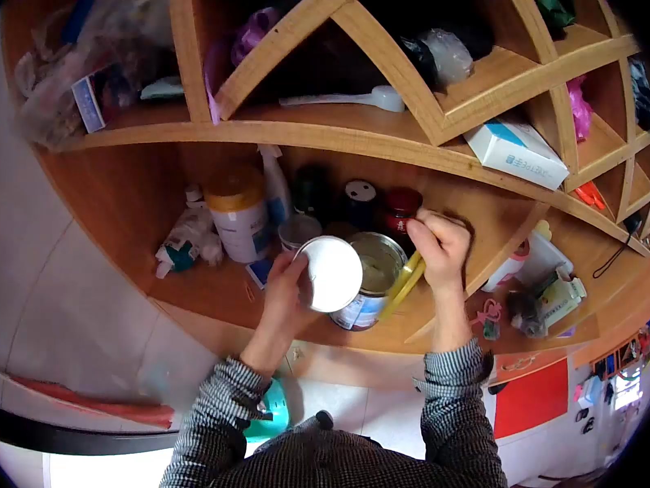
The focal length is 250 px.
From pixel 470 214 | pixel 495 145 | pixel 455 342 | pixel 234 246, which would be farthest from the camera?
pixel 234 246

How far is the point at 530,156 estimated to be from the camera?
0.421ft

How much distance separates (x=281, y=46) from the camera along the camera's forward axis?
0.115 metres

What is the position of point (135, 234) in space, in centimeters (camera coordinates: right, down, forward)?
(-46.4, -1.9, 48.6)

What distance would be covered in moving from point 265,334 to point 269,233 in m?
0.318

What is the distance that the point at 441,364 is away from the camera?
292 millimetres

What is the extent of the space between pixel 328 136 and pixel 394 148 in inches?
1.88

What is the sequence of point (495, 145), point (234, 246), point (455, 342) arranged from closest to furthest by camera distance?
point (495, 145)
point (455, 342)
point (234, 246)

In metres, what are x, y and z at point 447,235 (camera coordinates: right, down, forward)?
(0.127, -0.008, 0.237)

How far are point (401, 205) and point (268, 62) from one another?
46.3 cm

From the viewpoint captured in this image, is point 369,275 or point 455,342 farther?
point 369,275

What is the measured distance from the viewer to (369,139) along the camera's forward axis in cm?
16.4

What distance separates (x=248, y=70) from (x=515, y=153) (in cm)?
19.1

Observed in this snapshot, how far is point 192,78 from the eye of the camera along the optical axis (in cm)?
13.3

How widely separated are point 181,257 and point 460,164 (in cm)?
59.6

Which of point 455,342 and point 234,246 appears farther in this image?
point 234,246

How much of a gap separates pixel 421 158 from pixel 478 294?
584 millimetres

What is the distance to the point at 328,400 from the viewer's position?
1.159 metres

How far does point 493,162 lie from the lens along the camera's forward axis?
14.0 centimetres

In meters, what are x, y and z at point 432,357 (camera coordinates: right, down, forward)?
(0.158, 0.164, 0.314)

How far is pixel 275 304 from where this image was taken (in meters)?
0.329

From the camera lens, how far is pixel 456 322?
271 mm
